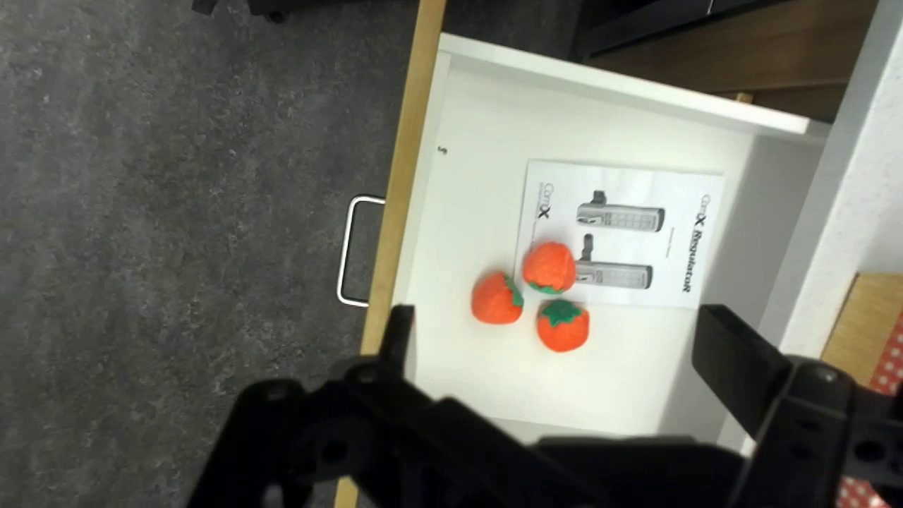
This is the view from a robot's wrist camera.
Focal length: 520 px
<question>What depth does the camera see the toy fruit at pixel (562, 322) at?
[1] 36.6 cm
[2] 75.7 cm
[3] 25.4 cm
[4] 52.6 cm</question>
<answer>4</answer>
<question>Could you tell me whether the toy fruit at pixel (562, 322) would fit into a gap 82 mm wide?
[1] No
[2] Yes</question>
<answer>2</answer>
